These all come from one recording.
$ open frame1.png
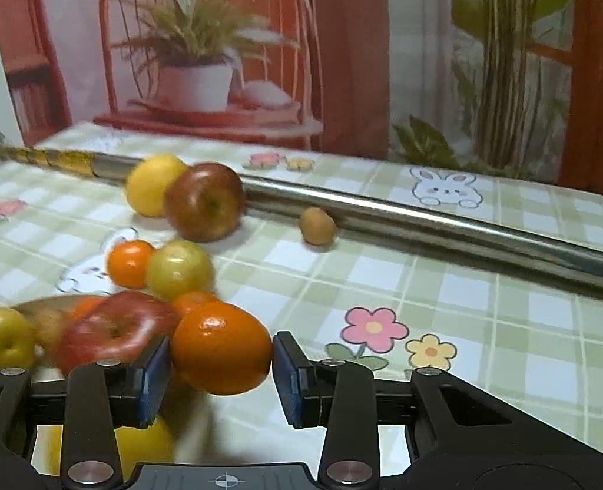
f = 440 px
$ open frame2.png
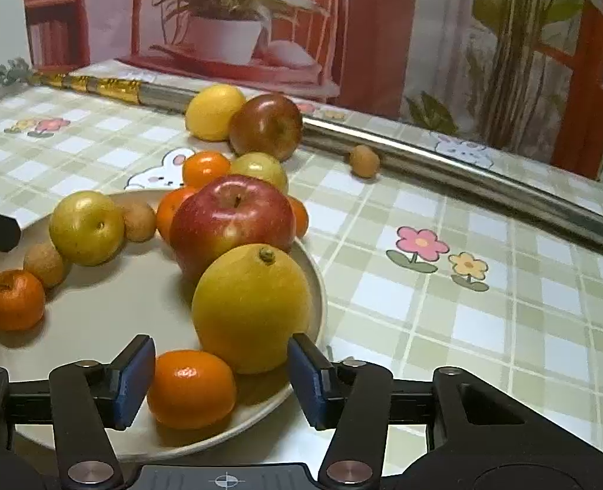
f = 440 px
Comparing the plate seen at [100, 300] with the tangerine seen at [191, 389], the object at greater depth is the plate.
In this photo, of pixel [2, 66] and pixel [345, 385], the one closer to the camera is pixel [345, 385].
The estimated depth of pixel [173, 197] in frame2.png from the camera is 268 mm.
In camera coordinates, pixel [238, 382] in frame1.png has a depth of 135 mm.
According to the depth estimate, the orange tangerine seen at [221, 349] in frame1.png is 132 mm from the camera.
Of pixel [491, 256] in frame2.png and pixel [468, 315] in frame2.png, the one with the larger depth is pixel [491, 256] in frame2.png.
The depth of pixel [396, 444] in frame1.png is 200 mm.
